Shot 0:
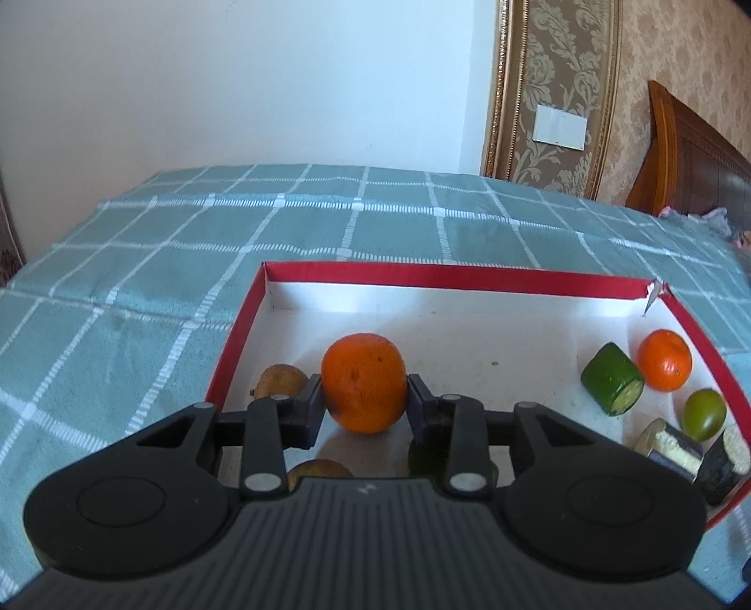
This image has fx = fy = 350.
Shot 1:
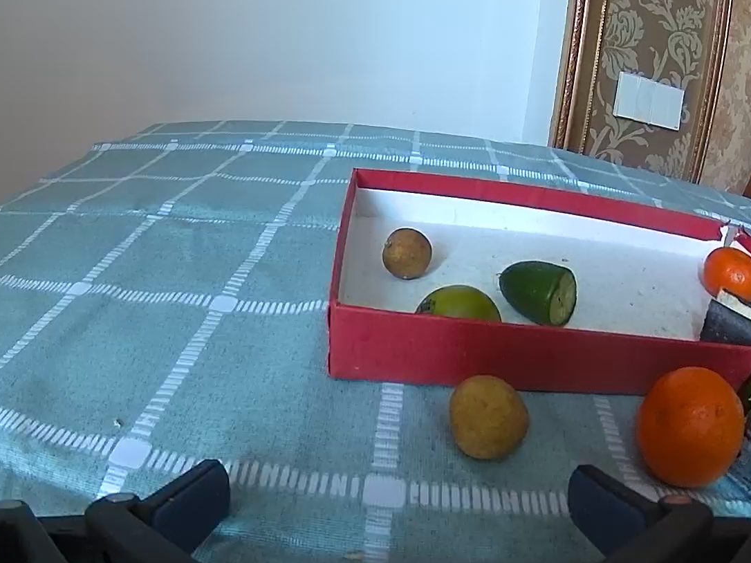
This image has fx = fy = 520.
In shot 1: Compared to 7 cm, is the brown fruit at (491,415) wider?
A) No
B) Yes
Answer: A)
